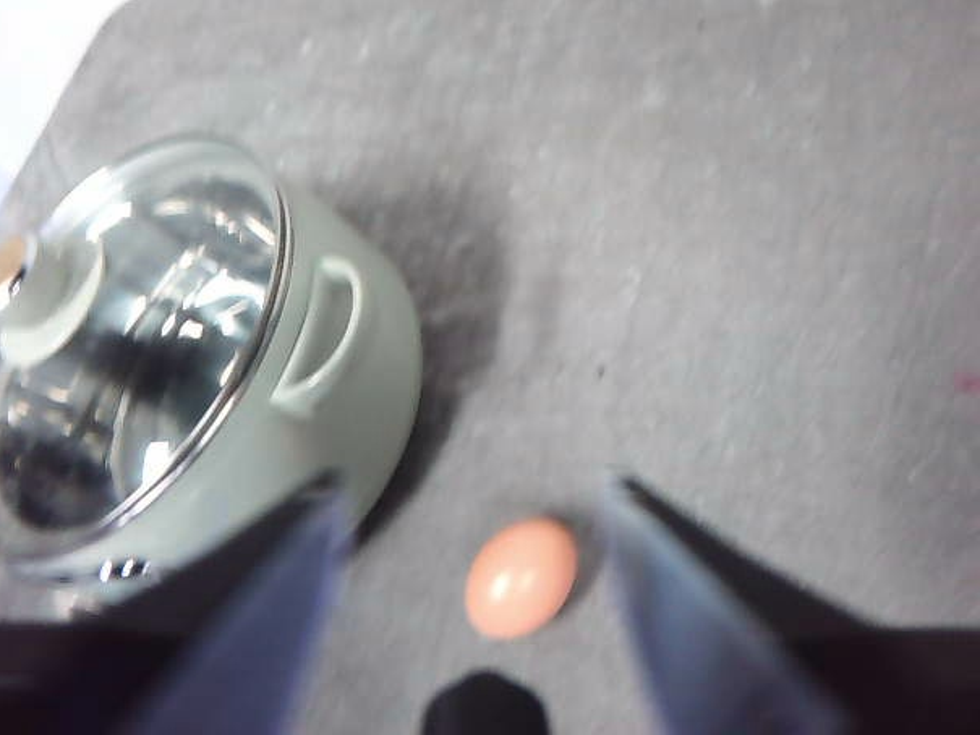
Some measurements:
If a robot mixed up left and right and fetched what it thought was the right one of the lid and the egg located at (520, 580) in this image, which would it bring, the lid or the egg located at (520, 580)?
the lid
Project the centers of the lid and the egg located at (520, 580) onto the image's horizontal axis. Which end of the resulting interval, right or left, comes from the lid?
left
